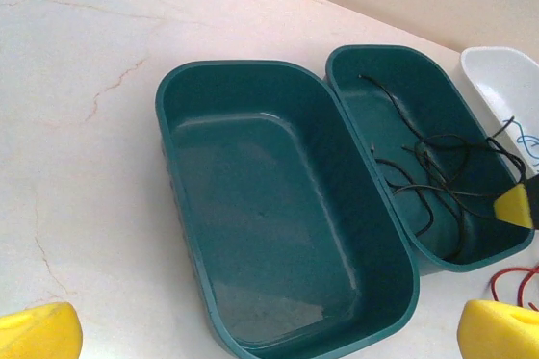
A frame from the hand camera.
End to end, the dark teal plastic tray at (x=305, y=268) spans about 24.1 centimeters.
Seen from the camera, the dark teal plastic tray at (x=305, y=268) lies at a depth of 32.3 centimeters.
